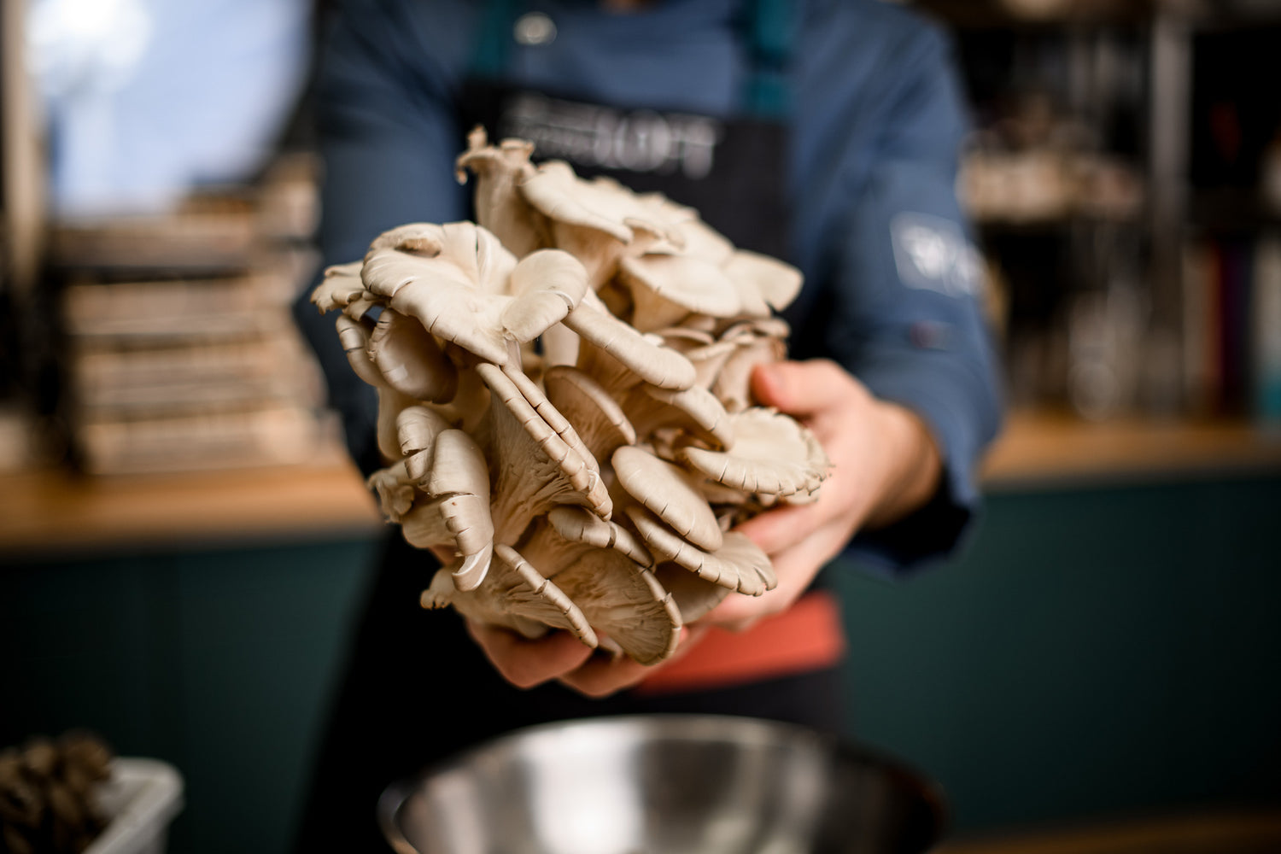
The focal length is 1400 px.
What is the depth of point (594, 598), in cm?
62.9
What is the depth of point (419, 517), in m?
0.624
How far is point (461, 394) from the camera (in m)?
0.633
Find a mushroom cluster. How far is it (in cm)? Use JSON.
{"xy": [573, 404], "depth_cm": 61.3}
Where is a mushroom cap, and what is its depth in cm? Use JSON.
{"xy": [471, 284], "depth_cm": 60.8}
